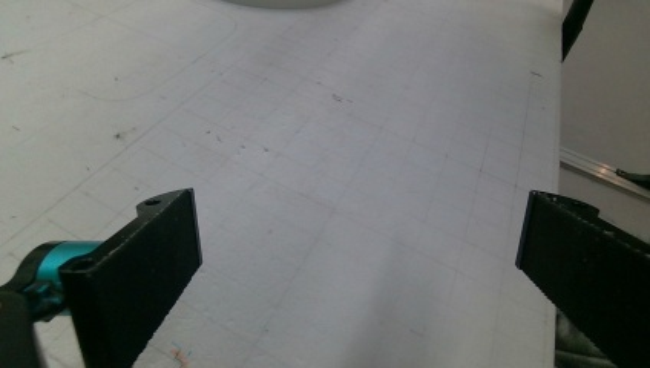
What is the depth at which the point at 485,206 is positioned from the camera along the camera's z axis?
0.666 feet

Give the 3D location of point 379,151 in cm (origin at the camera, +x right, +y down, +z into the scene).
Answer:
(3.6, -2.2, 22.0)

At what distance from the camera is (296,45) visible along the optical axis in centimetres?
28.5

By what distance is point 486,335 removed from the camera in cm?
15.5

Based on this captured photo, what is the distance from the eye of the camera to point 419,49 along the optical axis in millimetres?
306

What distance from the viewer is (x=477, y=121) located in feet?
0.827

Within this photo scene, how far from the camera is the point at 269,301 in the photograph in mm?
153

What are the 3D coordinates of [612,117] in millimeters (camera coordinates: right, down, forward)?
(850, -198, 976)

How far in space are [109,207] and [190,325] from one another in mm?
78

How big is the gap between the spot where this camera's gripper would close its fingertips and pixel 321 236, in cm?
6.7

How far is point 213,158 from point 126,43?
0.142m

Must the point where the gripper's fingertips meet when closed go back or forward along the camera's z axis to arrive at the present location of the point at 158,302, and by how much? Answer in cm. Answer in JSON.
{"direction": "back", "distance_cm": 3.7}

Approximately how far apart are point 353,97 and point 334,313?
0.525ft

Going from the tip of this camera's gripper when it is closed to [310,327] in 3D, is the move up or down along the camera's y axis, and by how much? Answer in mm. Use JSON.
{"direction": "down", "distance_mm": 56}

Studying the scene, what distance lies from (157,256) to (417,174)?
0.552ft

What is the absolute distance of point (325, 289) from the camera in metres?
0.160

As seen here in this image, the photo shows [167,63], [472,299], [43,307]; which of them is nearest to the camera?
[43,307]

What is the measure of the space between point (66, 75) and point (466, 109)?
0.955 feet

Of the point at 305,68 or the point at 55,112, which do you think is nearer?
the point at 55,112

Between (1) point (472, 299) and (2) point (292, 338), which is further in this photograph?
(1) point (472, 299)

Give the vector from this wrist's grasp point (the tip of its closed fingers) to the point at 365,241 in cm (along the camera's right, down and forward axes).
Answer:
(1.2, 2.3, 6.4)

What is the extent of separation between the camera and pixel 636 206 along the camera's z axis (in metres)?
1.018

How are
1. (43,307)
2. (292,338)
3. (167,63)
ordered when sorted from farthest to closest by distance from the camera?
(167,63) → (292,338) → (43,307)

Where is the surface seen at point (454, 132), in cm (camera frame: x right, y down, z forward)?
(9.4, -3.7, 24.1)

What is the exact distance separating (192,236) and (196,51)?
21.6 centimetres

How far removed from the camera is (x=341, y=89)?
0.254 metres
